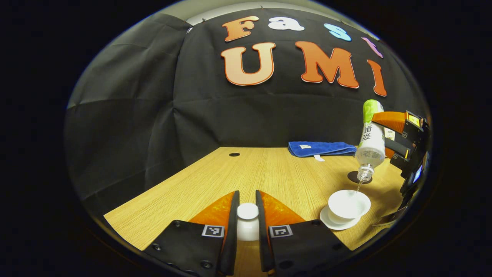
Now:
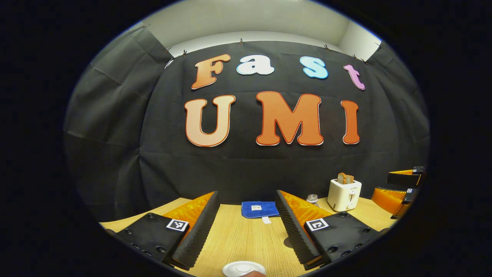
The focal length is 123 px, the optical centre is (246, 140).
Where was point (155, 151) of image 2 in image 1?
[192, 99]
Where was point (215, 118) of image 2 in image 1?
[258, 60]
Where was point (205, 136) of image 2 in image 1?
[249, 76]
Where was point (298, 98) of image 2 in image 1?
[331, 49]
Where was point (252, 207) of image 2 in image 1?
[301, 146]
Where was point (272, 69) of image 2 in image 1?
[302, 28]
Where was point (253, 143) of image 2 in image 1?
[298, 80]
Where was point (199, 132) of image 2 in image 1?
[241, 73]
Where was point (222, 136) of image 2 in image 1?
[267, 74]
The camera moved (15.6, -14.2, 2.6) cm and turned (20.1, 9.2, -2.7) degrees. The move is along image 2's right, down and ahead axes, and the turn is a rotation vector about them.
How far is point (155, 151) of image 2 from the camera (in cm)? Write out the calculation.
Match in image 1: (192, 99)
Lens distortion: too large to triangulate
Estimated depth ≈ 62.9 cm
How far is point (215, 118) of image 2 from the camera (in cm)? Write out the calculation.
Match in image 1: (258, 60)
Lens distortion: too large to triangulate
Estimated depth ≈ 67.2 cm
